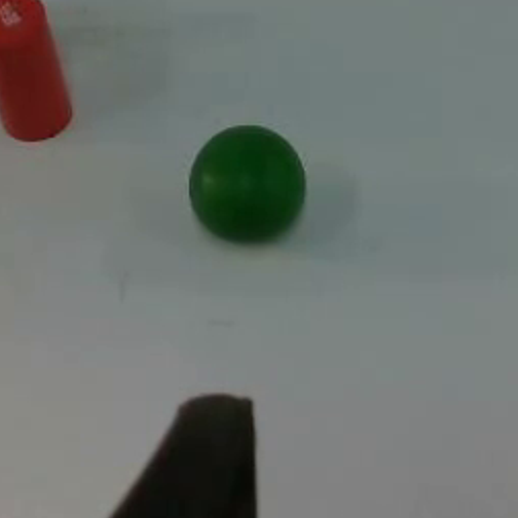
Measured across, the green ball at (249, 177) comes to 0.04 m.
The distance of the red cylinder at (7, 23) from the green ball at (249, 177) is about 0.11 m.
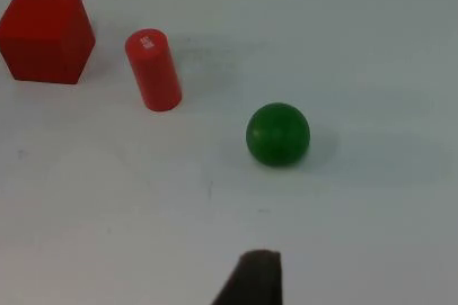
Measured across, the red cylinder at (146, 46) comes to 0.03 m.
The distance of the red cube at (43, 35) from the green ball at (279, 131) is about 0.19 m.
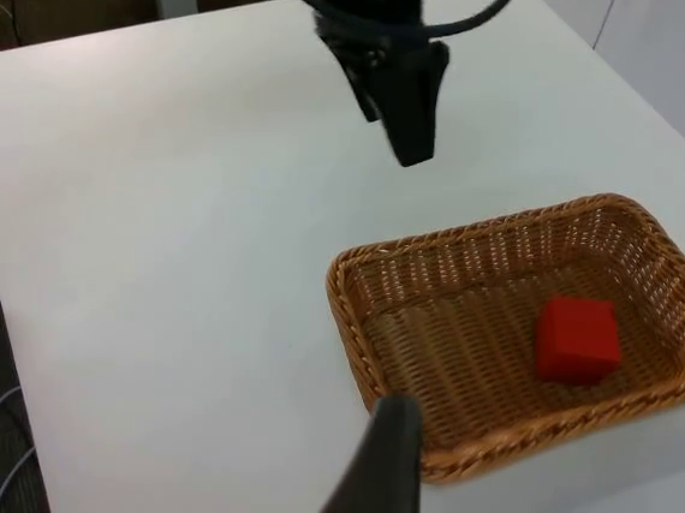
Measured across, the red block at (578, 341) comes to 0.06 m.
The distance of the basket at (436, 309) from the red block at (578, 341) is about 0.12 m.
